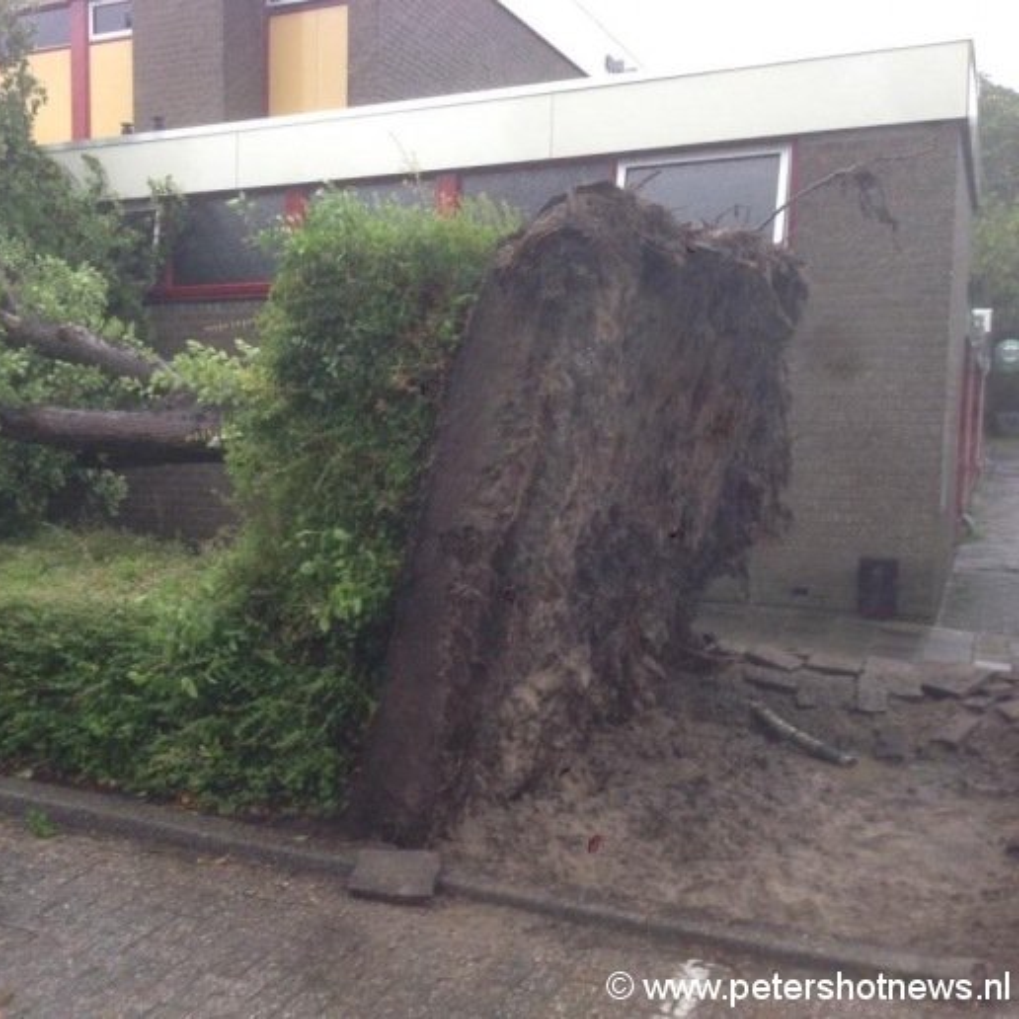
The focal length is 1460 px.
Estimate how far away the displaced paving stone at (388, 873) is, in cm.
544.5
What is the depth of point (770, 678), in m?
7.49
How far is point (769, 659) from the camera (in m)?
7.73
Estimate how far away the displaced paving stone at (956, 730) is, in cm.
681.2
